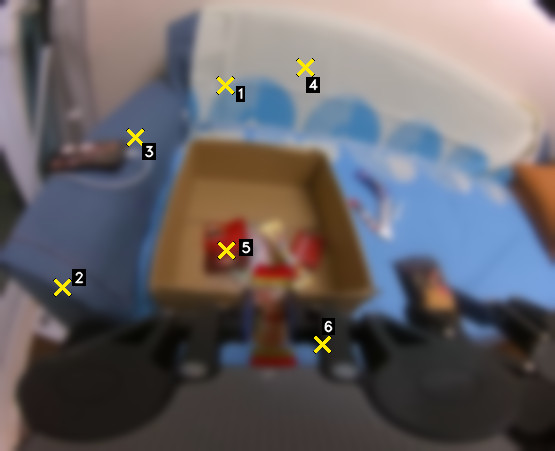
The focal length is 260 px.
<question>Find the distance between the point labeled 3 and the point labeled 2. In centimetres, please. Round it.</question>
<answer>Around 34 centimeters</answer>
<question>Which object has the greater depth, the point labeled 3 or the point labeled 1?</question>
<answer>The point labeled 1</answer>
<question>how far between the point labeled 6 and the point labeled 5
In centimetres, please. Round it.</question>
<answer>Around 36 centimeters</answer>
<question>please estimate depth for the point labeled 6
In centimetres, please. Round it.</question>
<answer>Around 7 centimeters</answer>
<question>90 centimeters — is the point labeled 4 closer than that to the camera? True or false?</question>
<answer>True</answer>
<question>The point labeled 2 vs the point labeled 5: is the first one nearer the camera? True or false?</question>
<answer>True</answer>
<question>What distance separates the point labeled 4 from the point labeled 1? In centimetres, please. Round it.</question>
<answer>Around 24 centimeters</answer>
